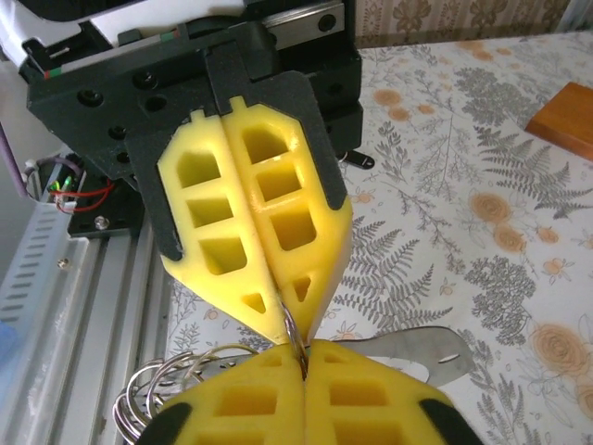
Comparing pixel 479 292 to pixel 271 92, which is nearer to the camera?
pixel 271 92

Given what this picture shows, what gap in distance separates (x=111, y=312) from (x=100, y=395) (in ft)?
0.220

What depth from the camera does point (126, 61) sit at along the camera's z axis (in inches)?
3.96

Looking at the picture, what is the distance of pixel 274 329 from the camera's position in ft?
0.292

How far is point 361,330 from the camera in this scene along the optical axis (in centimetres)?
29.4

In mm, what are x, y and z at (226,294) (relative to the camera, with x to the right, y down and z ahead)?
(-18, 18, 90)

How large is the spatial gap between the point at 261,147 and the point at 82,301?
294 mm

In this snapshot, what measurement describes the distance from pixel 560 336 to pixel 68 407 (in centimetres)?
38.2

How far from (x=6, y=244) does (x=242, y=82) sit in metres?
0.383

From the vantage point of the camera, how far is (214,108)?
99 mm

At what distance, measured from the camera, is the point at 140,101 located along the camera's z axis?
10.5 cm

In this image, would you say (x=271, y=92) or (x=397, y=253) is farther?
(x=397, y=253)

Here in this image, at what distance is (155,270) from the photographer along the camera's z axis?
0.341m

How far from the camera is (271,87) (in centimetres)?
9.7

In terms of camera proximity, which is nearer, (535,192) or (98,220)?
(98,220)

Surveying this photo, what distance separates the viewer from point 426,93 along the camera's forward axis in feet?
1.657

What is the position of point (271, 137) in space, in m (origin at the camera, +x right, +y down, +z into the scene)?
(-0.007, -0.023, 0.098)

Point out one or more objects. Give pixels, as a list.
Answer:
- keyring [292, 328]
